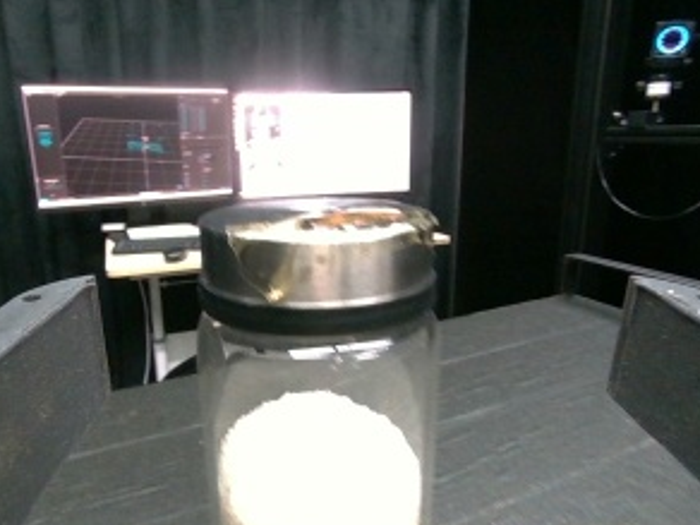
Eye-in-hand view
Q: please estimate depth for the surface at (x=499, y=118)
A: 131.8 cm
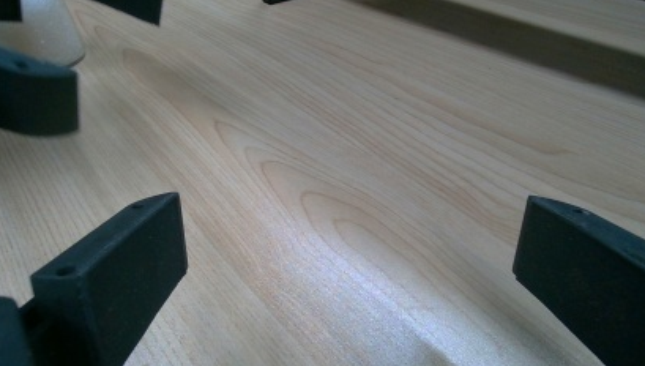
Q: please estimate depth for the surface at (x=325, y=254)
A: 14.5 cm
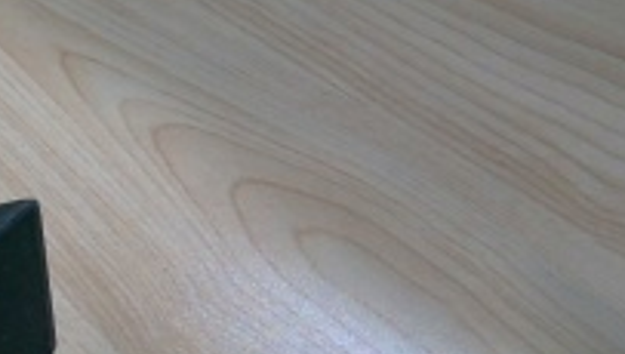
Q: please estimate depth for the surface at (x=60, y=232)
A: 15.6 cm
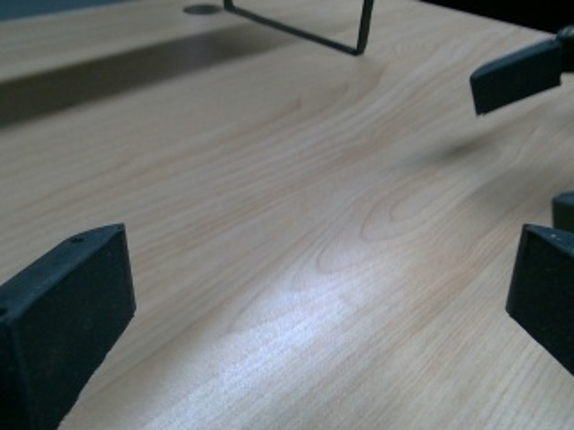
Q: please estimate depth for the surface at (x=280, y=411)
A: 11.8 cm
